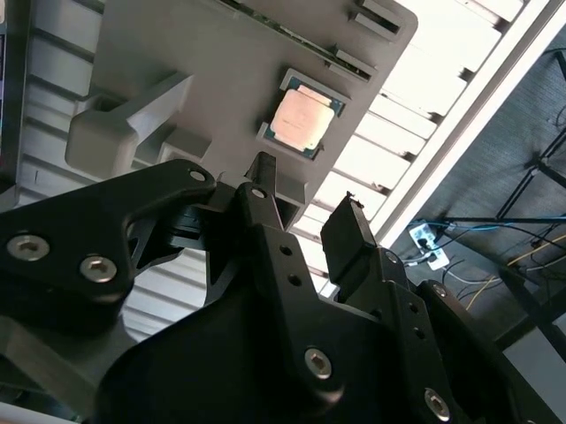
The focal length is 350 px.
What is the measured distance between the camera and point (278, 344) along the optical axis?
0.06 metres

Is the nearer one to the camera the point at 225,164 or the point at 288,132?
the point at 288,132

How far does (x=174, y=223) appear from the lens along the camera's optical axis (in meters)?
0.10

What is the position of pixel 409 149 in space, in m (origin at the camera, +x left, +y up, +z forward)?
(-0.116, 0.055, 0.316)

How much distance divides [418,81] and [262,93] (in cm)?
13.0

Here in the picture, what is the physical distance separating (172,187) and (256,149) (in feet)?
0.73

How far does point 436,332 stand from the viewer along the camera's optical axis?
0.10 m

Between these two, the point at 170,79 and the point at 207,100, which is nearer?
the point at 170,79

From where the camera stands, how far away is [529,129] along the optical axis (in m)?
1.13

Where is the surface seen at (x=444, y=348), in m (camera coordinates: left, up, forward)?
(-0.047, -0.040, 0.101)

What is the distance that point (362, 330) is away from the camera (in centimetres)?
8.4

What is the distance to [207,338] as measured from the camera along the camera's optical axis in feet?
0.21

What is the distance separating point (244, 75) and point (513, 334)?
185.8 cm

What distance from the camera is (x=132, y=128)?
0.18 metres

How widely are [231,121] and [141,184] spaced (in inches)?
8.66

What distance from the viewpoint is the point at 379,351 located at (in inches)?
3.17

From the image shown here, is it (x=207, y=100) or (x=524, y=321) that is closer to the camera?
(x=207, y=100)

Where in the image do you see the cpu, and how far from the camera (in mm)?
[302,121], 285 mm
